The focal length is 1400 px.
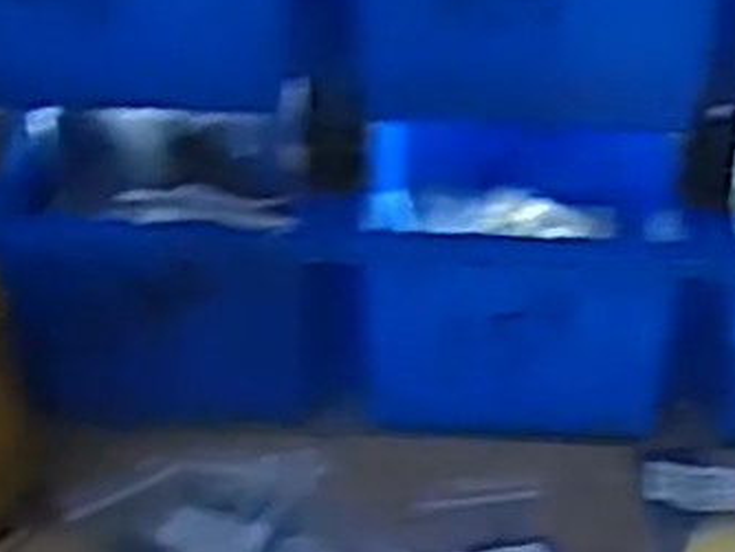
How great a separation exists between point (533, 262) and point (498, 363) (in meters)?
0.039

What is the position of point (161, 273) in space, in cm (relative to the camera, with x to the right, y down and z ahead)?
(-6.0, 0.0, 42.1)

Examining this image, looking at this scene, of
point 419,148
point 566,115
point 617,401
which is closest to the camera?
point 566,115

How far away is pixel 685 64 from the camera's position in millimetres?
387

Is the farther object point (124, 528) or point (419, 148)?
point (419, 148)

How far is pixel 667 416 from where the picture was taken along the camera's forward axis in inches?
18.18

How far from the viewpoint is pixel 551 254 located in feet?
1.377

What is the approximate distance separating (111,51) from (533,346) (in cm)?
15.2

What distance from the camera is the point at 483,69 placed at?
1.281 ft

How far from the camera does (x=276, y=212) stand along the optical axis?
0.422 m

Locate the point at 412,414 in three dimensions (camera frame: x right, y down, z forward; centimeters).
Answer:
(1.5, 4.5, 45.2)

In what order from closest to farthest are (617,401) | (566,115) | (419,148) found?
(566,115) → (617,401) → (419,148)

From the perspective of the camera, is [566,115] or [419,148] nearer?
[566,115]

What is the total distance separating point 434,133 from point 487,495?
17.8 centimetres

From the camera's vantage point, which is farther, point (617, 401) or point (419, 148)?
point (419, 148)

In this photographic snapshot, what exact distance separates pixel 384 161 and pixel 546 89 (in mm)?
150

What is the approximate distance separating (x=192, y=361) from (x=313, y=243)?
0.191 ft

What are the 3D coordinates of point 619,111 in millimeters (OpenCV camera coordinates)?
(71, -47, 397)

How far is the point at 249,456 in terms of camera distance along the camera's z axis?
0.445m

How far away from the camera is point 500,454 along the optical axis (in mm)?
446

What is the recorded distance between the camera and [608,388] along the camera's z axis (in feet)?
1.457

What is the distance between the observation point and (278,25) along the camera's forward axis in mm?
391

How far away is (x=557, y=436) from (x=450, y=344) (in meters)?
0.050
